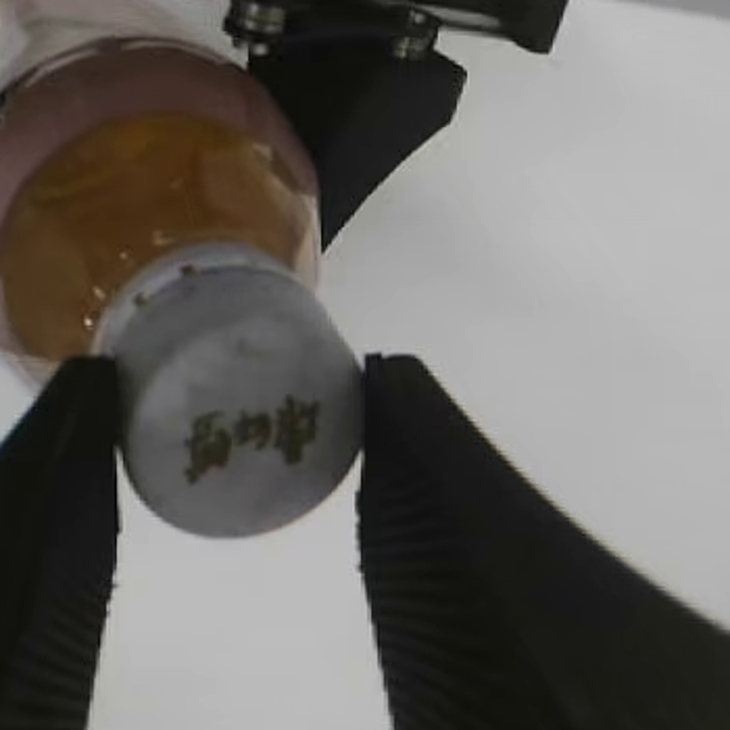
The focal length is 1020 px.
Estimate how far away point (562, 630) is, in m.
0.069
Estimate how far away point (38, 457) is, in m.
0.094
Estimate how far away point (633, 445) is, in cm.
39.9
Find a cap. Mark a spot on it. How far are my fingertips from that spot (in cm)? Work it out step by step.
Where the fingertips would meet: at (243, 437), depth ≈ 12.1 cm
Cap: at (236, 366), depth ≈ 11.2 cm
Ahead = object depth − fingertip depth = 11.2 − 12.1 = -0.9 cm
Right of the fingertips ≈ -0.1 cm
Down from the fingertips ≈ -1.0 cm
Total distance = √(ahead² + right² + down²) = √((-0.9)² + (-0.1)² + (-1.0)²) = 1.3 cm
